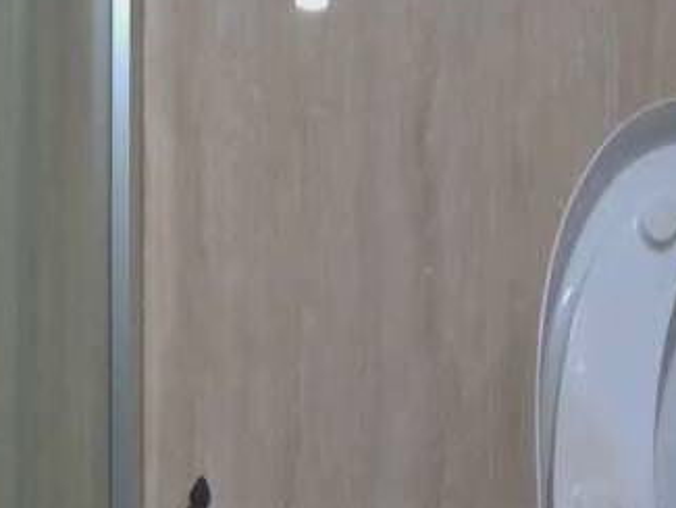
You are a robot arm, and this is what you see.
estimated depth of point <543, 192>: 820 mm.
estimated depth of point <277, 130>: 811 mm.
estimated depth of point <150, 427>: 757 mm.
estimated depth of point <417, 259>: 801 mm.
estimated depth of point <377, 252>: 799 mm.
